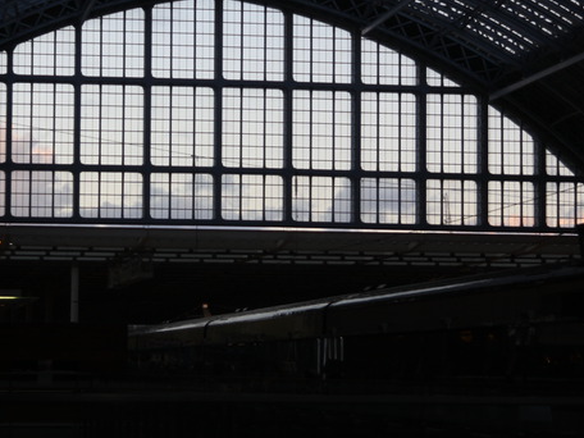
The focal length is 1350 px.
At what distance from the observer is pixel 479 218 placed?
7059 cm

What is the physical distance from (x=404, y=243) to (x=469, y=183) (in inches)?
254

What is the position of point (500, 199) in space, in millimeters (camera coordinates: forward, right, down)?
(70689, 10806, -1038)

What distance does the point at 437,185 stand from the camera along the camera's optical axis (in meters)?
70.3

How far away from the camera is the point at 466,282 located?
2758cm

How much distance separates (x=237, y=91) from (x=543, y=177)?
666 inches

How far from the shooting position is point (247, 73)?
68672 mm

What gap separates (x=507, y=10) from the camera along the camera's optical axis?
221 ft

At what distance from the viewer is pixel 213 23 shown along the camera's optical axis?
226 ft

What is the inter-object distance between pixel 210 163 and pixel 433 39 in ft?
44.1

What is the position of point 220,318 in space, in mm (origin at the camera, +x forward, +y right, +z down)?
(54811, -2892, 4038)

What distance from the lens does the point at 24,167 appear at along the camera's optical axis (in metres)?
66.6

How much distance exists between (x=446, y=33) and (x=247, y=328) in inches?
1059

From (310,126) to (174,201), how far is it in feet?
26.1

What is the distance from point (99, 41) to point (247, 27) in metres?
7.72

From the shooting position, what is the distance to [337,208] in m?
69.1

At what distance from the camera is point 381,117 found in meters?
69.6

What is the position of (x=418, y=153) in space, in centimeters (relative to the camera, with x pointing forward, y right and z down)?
(7006, 652, -341)
